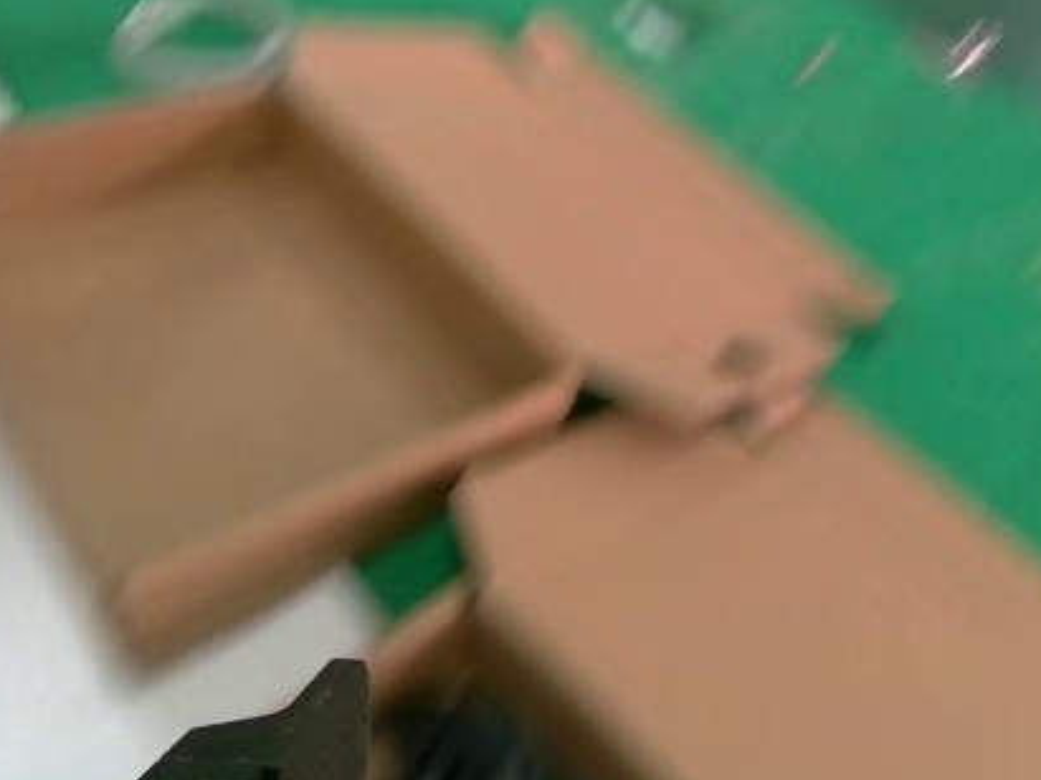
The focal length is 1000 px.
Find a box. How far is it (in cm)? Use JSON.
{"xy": [249, 310], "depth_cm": 45.0}
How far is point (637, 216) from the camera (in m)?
0.533
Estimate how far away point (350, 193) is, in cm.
49.9
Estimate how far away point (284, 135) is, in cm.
52.6
